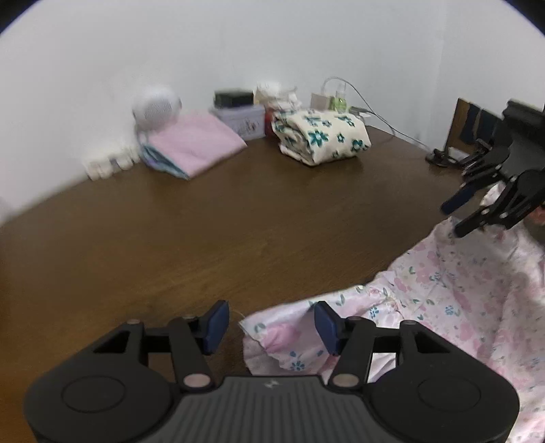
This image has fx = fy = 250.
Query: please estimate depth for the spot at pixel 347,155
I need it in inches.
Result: 15.6 in.
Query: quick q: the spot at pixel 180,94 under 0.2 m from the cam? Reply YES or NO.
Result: NO.
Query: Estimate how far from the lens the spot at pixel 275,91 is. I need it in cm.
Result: 45.6 cm.
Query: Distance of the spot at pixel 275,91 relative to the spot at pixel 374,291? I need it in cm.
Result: 46.3 cm.
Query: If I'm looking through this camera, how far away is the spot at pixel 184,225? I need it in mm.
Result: 261 mm.
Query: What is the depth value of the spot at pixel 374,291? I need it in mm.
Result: 167 mm.
